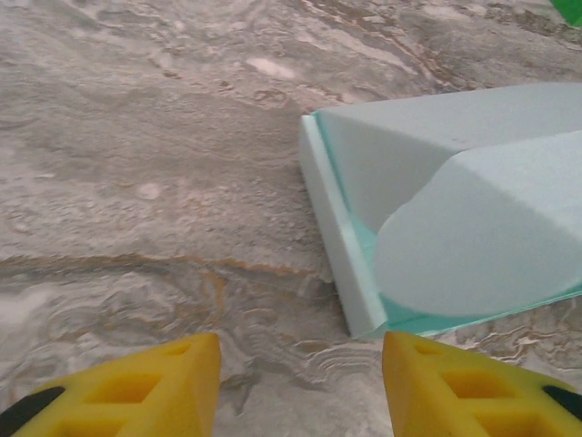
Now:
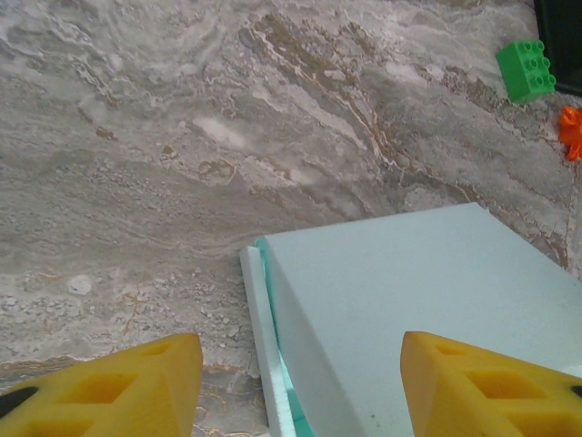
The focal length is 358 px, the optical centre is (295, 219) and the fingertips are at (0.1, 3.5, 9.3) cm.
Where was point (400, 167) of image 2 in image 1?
[457, 87]
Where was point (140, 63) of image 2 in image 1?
[198, 24]
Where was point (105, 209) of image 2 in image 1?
[171, 130]
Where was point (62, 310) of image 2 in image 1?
[133, 213]
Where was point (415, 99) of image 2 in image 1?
[460, 32]
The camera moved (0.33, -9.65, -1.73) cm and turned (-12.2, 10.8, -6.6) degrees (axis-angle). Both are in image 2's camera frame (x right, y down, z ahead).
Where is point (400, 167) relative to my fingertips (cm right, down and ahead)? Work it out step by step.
Same point in image 1: (457, 87)
Lens distortion: small
Without the rotation = (457, 87) rotated by (12.2, -10.8, 6.6) degrees = (411, 22)
Shift in y = 22 − 167 = -145 px
Pixels from centre = 22 − 219 = -197 px
Depth = (focal length × move down − pixels from centre × move ahead) / shift = (358 × (-9.65) − (-197) × (-1.73)) / (-145) = (-3454.7 − 340.81) / (-145) = -3795.51 / (-145) = 26.2 cm
Right of the camera = (x − centre x) × depth / focal length = (400 − 295) × 26.2 / 358 = 7.7 cm
Down from the camera = (y − centre y) × depth / focal length = (167 − 219) × 26.2 / 358 = -3.8 cm
Offset = (right, down, depth) − fingertips = (7.7, -3.8, 26.2) − (0.1, 3.5, 9.3) = (7.6, -7.3, 16.9) cm
Would the fingertips close on that exact spot? no
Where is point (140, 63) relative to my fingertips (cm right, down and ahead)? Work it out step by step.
Same point in image 1: (198, 24)
Lens distortion: small
Without the rotation = (198, 24) rotated by (12.2, -10.8, 6.6) degrees = (131, -128)
Shift in y = -128 − 63 = -191 px
Pixels from centre = -128 − 219 = -347 px
Depth = (focal length × move down − pixels from centre × move ahead) / shift = (358 × (-9.65) − (-347) × (-1.73)) / (-191) = (-3454.7 − 600.31) / (-191) = -4055.01 / (-191) = 21.2 cm
Right of the camera = (x − centre x) × depth / focal length = (140 − 295) × 21.2 / 358 = -9.2 cm
Down from the camera = (y − centre y) × depth / focal length = (63 − 219) × 21.2 / 358 = -9.2 cm
Offset = (right, down, depth) − fingertips = (-9.2, -9.2, 21.2) − (0.1, 3.5, 9.3) = (-9.3, -12.7, 11.9) cm
Would the fingertips close on that exact spot? no
